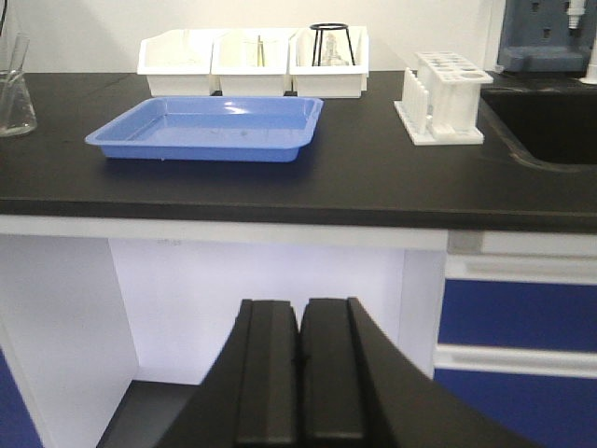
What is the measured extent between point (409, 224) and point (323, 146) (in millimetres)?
230

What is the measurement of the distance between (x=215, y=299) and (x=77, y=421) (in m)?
0.369

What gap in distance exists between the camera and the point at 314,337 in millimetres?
105

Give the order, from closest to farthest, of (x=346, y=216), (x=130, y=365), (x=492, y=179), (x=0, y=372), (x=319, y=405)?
1. (x=319, y=405)
2. (x=346, y=216)
3. (x=492, y=179)
4. (x=0, y=372)
5. (x=130, y=365)

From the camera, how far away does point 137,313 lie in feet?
3.774

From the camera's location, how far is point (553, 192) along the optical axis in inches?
21.17

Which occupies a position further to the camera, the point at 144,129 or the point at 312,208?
the point at 144,129

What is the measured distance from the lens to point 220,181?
60.0 centimetres

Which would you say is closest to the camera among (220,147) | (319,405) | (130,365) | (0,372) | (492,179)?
(319,405)

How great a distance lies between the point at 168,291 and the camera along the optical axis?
3.625 ft

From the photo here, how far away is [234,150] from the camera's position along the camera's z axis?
0.631 meters

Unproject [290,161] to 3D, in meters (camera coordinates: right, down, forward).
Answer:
(-0.011, -0.069, 0.651)

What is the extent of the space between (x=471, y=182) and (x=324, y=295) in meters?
0.586

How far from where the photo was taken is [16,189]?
1.969 feet

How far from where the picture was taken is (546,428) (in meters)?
0.665

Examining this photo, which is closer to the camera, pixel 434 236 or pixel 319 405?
pixel 319 405

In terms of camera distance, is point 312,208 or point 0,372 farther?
point 0,372

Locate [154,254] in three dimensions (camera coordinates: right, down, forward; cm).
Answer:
(-32.9, 10.0, 105.8)

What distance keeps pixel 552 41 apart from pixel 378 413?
1.214 meters

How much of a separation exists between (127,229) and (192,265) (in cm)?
49.0

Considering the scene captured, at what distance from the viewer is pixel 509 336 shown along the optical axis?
60.2 cm

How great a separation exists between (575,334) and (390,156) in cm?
32.6

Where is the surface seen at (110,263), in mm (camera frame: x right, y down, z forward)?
(-431, 122, 1066)
